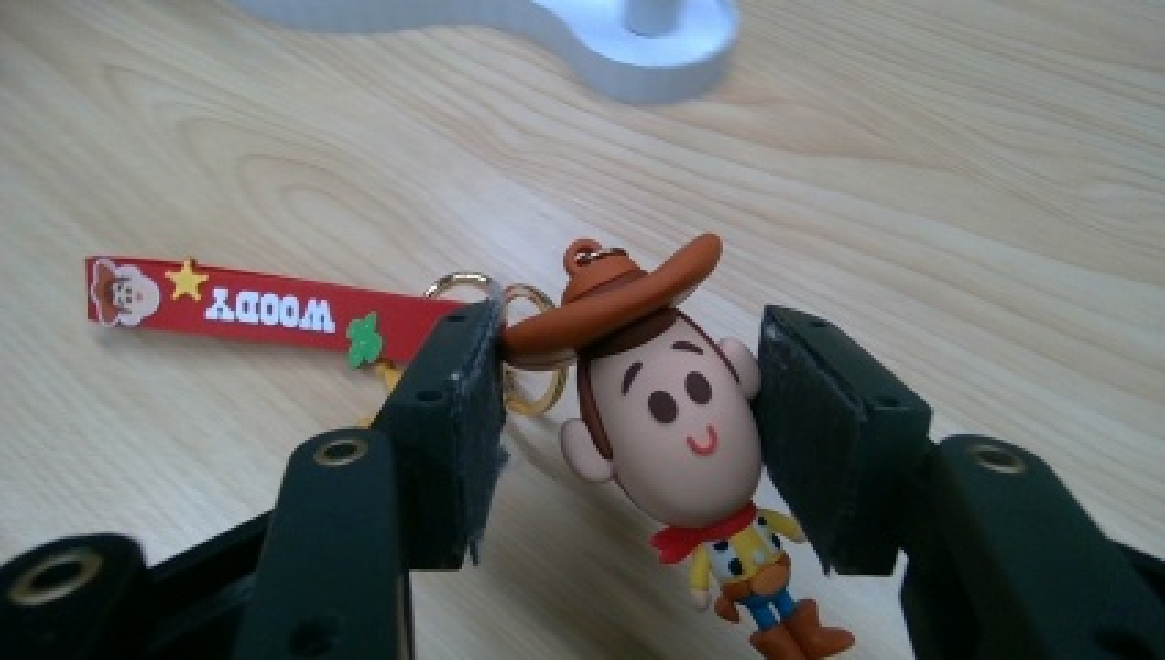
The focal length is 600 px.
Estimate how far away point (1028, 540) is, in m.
0.06
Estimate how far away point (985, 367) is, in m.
0.16
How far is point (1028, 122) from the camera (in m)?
0.20
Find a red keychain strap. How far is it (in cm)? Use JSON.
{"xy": [182, 295], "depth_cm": 15.0}
